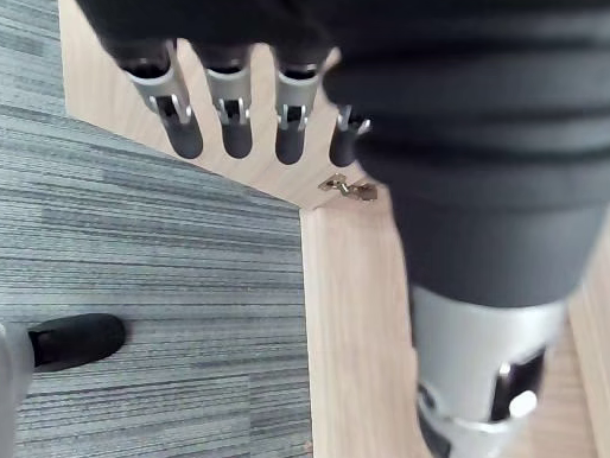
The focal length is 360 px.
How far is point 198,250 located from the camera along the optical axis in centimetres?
59.6

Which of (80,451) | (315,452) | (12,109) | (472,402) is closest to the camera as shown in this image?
(472,402)

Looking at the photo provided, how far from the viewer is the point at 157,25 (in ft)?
0.22

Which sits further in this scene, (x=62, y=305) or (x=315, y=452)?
(x=315, y=452)

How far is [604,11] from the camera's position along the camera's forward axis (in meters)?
0.04

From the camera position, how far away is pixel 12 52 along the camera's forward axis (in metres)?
0.54

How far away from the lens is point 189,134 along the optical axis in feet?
0.51

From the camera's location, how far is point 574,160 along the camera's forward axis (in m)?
0.04

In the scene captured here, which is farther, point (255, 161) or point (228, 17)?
point (255, 161)

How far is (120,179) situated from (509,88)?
0.61 m

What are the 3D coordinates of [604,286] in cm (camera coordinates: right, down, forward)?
(26.6, 5.1, 33.0)

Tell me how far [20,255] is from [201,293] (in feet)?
0.83

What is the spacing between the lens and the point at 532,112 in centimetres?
4.1

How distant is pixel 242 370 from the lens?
583 mm

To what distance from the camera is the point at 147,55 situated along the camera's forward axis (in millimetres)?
93

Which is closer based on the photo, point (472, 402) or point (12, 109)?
point (472, 402)

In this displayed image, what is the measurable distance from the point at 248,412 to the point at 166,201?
37.2cm

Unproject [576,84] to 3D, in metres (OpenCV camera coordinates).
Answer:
(0.029, -0.015, 0.040)

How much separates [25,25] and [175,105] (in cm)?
64.2

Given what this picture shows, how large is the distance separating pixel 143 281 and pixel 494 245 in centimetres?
57.1

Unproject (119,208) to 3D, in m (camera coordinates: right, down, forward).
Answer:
(-0.292, -0.033, 0.551)

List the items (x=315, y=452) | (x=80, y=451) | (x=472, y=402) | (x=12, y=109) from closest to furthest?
(x=472, y=402)
(x=80, y=451)
(x=12, y=109)
(x=315, y=452)

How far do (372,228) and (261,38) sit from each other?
2.197ft
